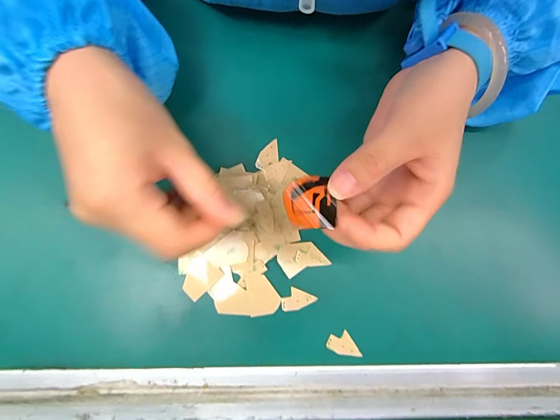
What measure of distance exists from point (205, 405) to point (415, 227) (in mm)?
195

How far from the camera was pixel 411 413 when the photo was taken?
9.59 inches

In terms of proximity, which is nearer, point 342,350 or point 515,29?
point 515,29

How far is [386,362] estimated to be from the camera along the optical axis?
0.248 m

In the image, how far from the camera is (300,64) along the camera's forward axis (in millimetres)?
286

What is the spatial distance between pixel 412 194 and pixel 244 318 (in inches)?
5.99

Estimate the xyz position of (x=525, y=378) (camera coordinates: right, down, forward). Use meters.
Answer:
(0.187, 0.128, 0.241)

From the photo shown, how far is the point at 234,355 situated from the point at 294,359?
4.4cm

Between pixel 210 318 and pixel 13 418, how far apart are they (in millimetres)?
144

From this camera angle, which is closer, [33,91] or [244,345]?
[33,91]

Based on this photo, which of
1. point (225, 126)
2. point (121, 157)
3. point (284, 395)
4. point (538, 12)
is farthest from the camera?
point (225, 126)

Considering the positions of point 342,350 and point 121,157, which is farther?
point 342,350

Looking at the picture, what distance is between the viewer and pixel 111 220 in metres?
0.167

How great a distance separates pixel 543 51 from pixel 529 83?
1.24 inches

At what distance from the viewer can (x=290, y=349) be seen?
0.824ft

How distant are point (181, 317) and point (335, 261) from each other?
121 mm

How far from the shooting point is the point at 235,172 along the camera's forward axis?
266mm

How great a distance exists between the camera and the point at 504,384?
0.241 m

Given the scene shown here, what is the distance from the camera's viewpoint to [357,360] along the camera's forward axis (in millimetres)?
249

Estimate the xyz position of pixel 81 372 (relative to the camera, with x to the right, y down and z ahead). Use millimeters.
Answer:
(-140, 115, 256)

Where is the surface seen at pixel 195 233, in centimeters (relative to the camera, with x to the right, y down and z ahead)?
(-4.4, 1.3, 18.7)

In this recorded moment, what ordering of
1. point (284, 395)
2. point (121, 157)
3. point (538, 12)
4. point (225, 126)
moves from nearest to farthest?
point (121, 157) → point (538, 12) → point (284, 395) → point (225, 126)

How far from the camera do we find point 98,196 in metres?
0.163
